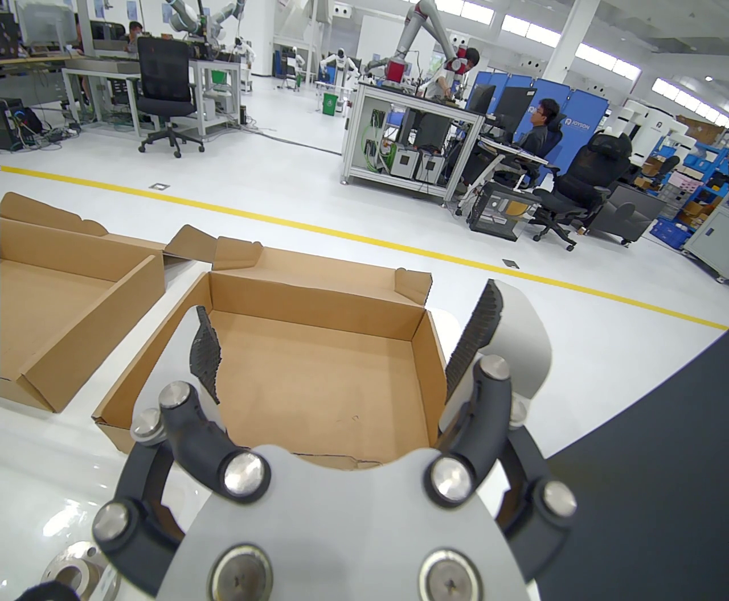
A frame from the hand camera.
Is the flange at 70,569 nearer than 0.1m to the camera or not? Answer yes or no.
no
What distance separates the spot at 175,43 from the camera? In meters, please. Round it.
2.5m
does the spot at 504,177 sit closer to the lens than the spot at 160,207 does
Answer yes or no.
no
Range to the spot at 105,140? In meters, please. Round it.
2.7m
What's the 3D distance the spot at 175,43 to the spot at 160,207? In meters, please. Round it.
1.9m
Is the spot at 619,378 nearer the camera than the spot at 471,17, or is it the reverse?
the spot at 619,378
